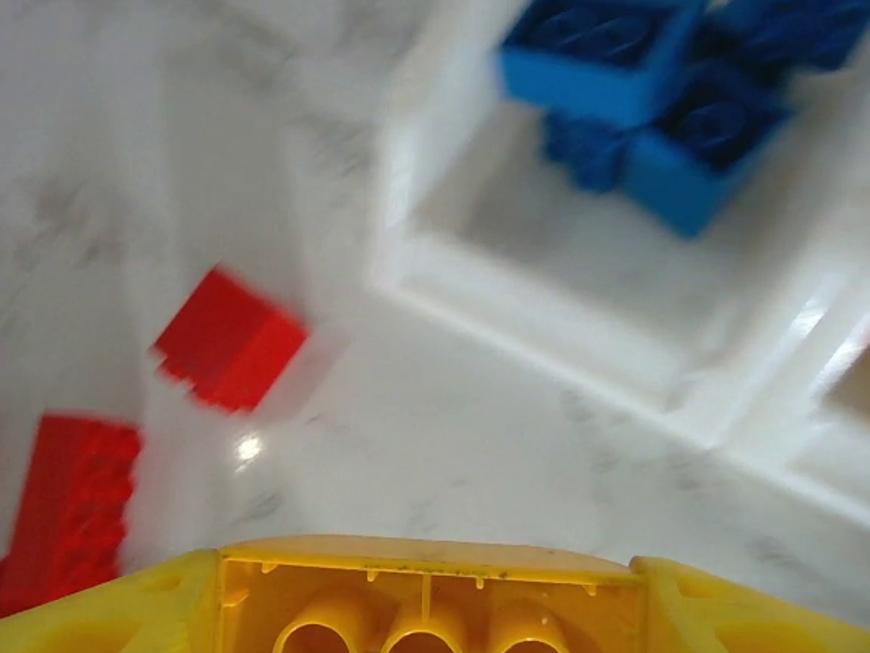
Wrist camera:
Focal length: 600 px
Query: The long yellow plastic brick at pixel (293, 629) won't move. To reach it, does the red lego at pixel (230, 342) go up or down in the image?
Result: Down.
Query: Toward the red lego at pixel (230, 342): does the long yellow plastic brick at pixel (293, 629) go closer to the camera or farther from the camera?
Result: Farther.
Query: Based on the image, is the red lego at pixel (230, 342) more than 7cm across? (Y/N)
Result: N.
